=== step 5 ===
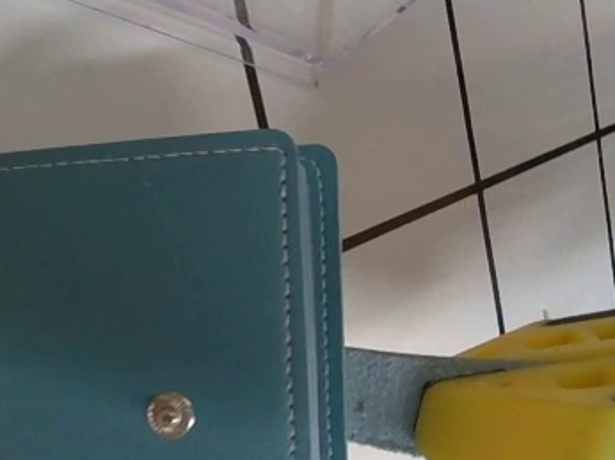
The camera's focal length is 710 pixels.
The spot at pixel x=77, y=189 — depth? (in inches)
5.3 in

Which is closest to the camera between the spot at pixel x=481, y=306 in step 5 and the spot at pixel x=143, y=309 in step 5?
The spot at pixel x=143, y=309 in step 5

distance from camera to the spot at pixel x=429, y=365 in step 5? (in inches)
5.7 in

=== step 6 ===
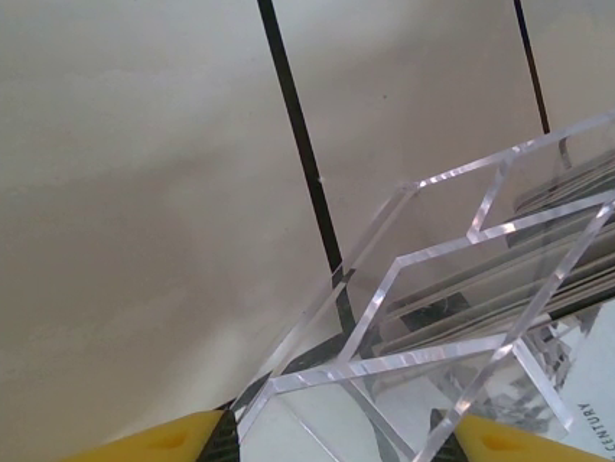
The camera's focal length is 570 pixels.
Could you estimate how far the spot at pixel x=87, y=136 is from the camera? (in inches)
4.0 in

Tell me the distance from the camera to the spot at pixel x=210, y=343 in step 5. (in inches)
5.2 in

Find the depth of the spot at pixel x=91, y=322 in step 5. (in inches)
5.3 in

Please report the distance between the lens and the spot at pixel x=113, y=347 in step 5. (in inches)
5.2 in

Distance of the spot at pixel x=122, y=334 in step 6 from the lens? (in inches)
4.0 in

